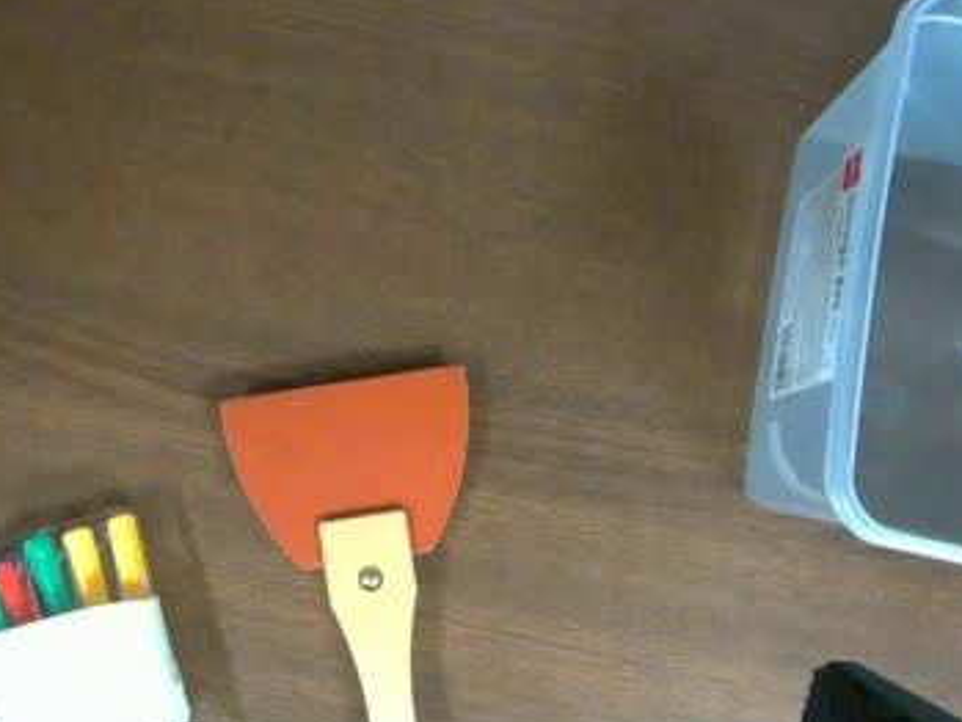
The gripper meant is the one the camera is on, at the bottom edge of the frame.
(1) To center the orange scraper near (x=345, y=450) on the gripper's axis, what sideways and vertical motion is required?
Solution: left: 1.5 centimetres and down: 10.2 centimetres
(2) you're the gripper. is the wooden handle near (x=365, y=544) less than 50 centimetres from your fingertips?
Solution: yes
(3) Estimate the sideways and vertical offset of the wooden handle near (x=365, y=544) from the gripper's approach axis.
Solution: left: 0.7 centimetres and down: 13.1 centimetres
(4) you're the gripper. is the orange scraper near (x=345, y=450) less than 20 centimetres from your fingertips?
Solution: no
